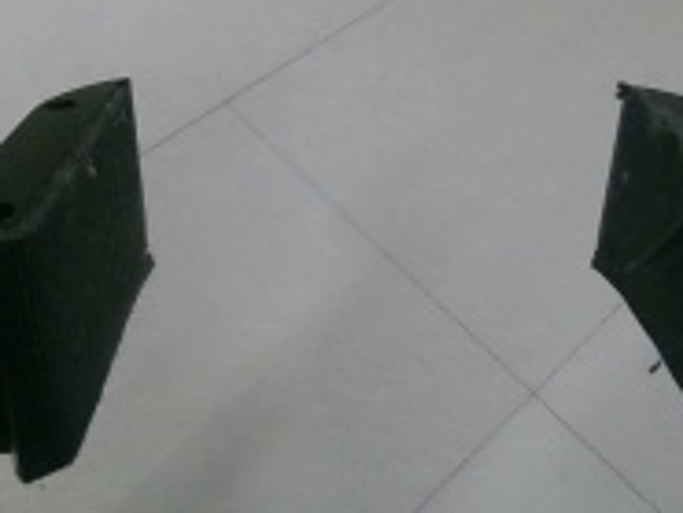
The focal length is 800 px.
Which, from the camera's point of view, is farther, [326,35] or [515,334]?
[326,35]

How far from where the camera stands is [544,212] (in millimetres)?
177

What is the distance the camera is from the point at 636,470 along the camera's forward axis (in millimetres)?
149

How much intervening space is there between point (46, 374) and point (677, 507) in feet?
0.379

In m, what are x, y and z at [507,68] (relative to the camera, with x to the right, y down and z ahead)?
(0.041, -0.047, 0.197)

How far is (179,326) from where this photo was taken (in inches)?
6.13

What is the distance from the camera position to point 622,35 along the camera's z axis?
0.206 meters

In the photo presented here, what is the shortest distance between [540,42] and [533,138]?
32 millimetres

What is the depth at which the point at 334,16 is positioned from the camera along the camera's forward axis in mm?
201

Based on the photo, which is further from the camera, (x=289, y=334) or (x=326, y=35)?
(x=326, y=35)

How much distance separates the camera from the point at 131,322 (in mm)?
155

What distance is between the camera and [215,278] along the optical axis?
0.162 m

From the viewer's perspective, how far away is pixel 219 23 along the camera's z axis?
7.76 inches

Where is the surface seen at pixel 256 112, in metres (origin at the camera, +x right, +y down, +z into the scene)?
(-0.020, -0.033, 0.184)

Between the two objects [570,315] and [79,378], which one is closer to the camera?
[79,378]

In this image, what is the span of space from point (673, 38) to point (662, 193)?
12.8cm

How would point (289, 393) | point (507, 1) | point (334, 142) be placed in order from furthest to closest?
point (507, 1) → point (334, 142) → point (289, 393)

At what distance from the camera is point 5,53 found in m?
0.186

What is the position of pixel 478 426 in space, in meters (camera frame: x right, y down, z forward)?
(0.025, 0.031, 0.151)

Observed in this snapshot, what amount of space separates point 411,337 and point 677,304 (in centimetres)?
6.8

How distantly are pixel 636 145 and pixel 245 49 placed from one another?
4.47 inches

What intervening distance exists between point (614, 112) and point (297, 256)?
8.6cm

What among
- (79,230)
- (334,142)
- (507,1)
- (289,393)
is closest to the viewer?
(79,230)
